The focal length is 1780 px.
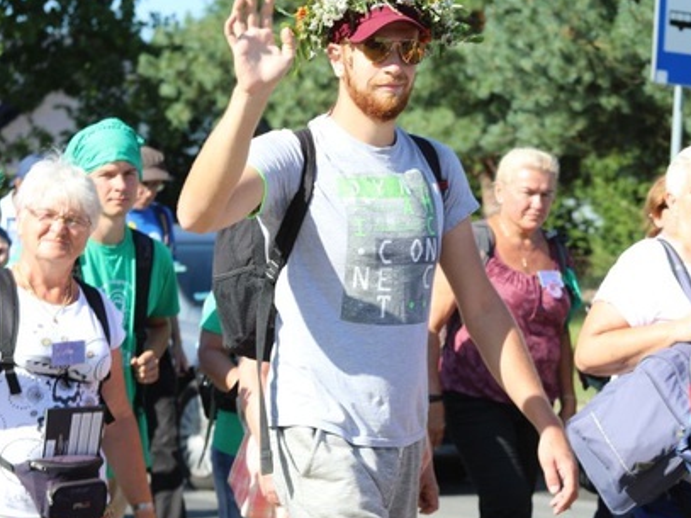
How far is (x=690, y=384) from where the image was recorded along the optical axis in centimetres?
535

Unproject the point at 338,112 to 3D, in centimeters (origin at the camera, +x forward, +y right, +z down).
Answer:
(449, -2, -37)

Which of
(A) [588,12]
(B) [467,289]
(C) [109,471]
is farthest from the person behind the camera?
(A) [588,12]

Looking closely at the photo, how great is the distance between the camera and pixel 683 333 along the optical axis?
18.9 ft

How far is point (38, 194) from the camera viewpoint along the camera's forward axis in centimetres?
515

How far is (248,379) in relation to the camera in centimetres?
513

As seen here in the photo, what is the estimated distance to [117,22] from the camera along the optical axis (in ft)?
107

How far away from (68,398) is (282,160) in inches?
49.4

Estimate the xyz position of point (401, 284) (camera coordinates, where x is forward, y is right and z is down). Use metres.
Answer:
(4.36, 0.14, 0.06)

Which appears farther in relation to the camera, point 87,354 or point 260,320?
point 87,354

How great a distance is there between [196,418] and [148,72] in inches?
784

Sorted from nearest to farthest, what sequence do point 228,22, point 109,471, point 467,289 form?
point 228,22, point 467,289, point 109,471

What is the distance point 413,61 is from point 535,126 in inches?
673

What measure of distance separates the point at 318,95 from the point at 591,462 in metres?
23.4

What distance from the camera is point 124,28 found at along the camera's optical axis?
3268 centimetres

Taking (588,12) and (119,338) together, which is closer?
(119,338)

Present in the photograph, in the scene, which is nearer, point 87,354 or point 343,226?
point 343,226

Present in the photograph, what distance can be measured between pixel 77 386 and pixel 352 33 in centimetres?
141

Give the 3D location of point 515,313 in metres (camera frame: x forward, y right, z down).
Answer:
(7.47, 0.72, 0.23)

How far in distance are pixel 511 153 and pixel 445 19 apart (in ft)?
10.0

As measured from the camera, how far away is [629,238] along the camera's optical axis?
35059 millimetres

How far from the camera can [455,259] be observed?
478cm

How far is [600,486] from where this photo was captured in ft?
18.2
